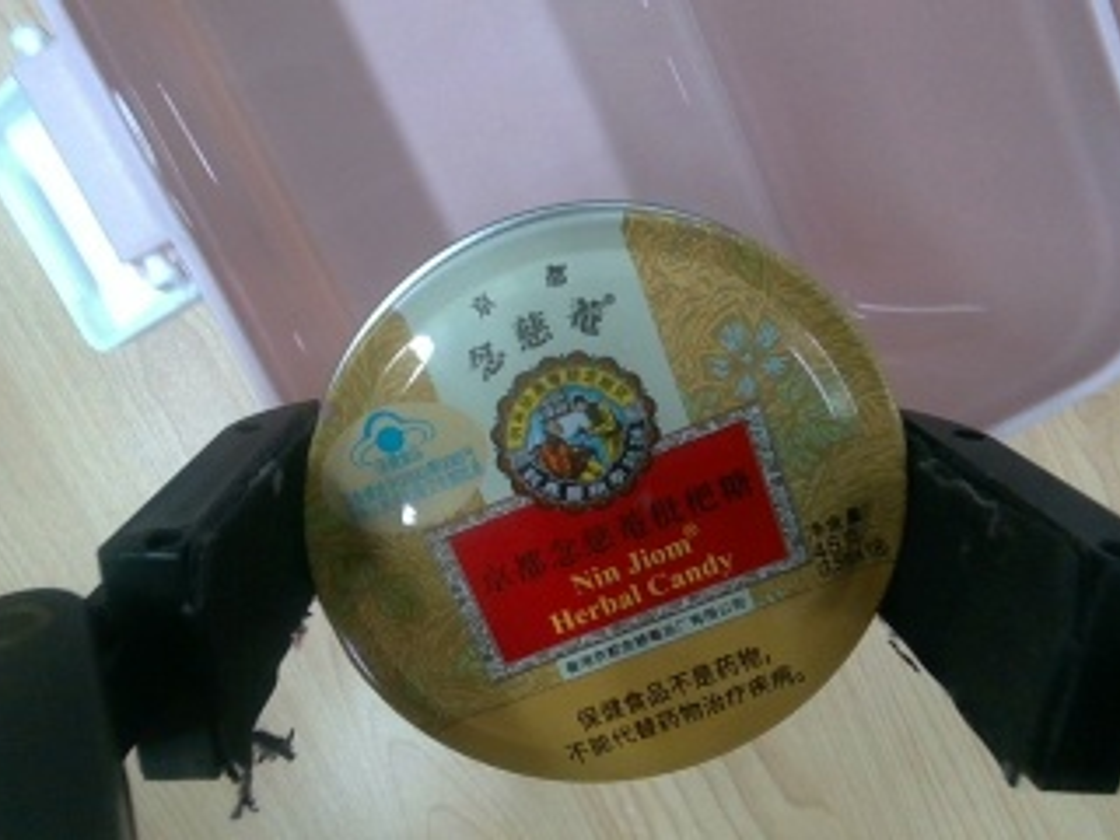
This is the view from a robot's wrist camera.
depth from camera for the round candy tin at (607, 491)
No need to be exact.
I'd estimate 0.08 metres.
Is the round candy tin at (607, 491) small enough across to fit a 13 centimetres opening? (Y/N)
Y.
